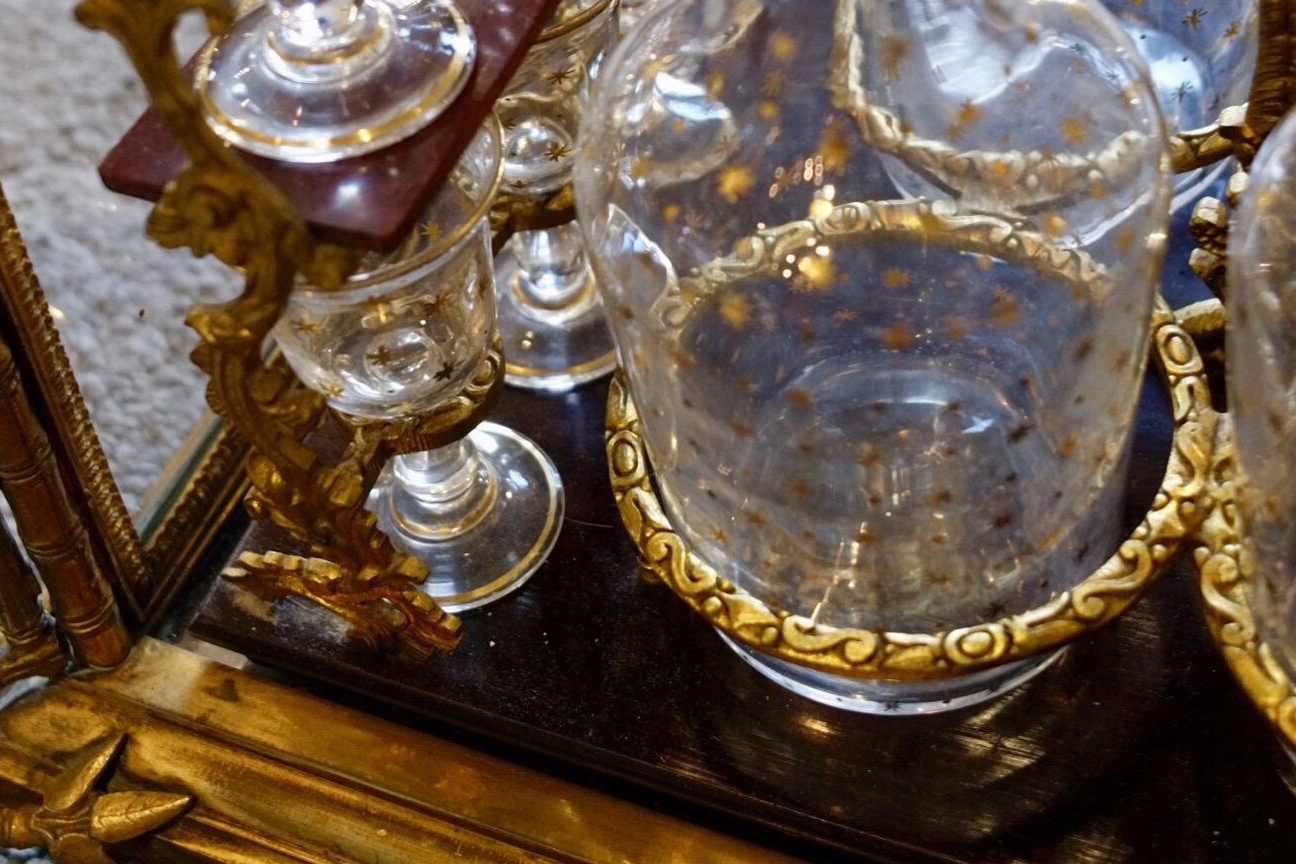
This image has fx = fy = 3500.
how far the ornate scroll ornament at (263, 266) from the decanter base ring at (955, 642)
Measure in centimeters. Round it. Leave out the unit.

11

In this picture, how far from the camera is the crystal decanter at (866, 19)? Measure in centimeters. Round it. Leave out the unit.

47

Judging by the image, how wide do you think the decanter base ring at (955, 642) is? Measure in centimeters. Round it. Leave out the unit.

8

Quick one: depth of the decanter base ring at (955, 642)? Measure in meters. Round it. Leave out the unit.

0.49

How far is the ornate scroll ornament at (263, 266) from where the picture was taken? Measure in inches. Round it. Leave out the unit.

18

